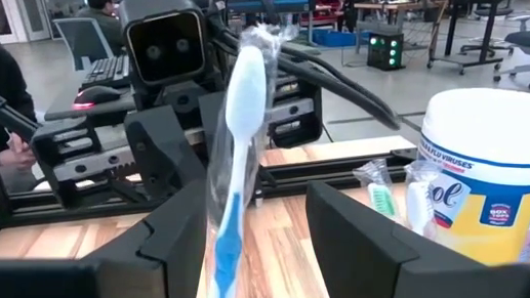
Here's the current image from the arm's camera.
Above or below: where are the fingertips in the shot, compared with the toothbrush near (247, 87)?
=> Below.
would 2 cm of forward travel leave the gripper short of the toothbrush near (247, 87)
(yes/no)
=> No.
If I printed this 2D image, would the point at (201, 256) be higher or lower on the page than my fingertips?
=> Lower.
